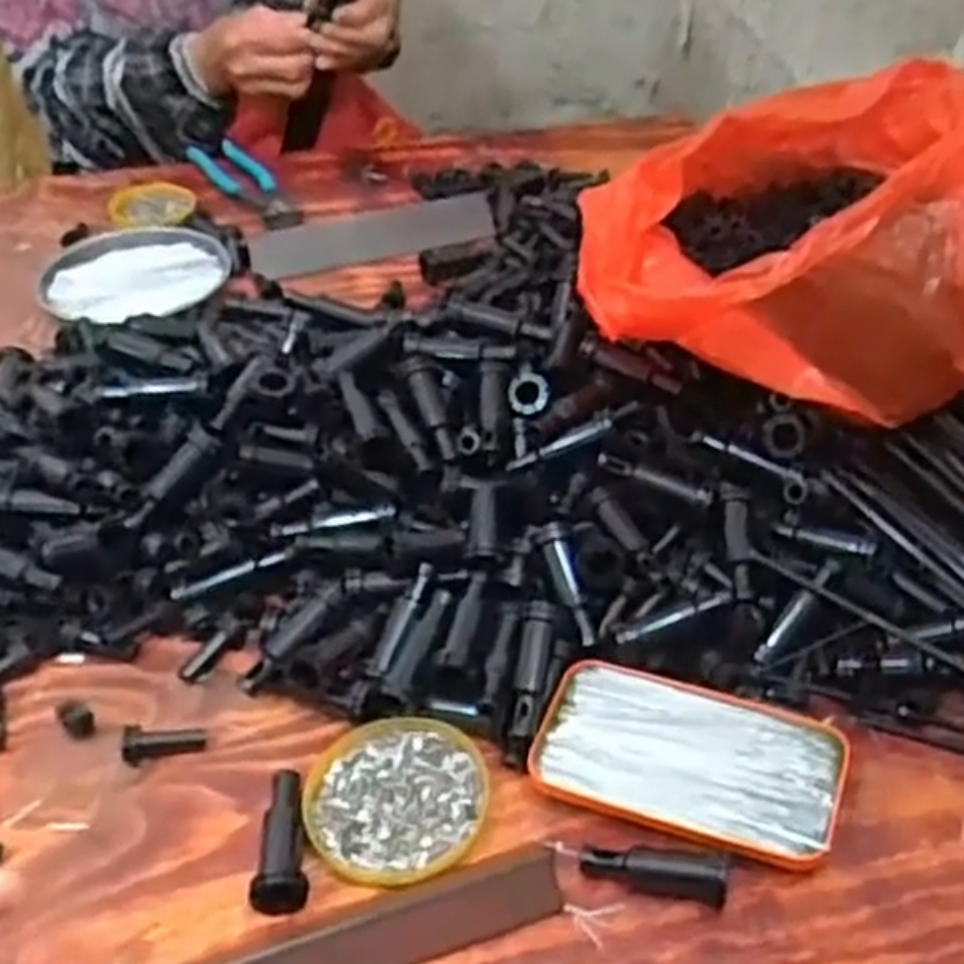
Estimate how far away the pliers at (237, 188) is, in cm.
99.0
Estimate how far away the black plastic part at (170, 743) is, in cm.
55.6
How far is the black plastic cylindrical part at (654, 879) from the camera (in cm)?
50.4
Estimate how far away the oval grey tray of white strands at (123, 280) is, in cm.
87.4
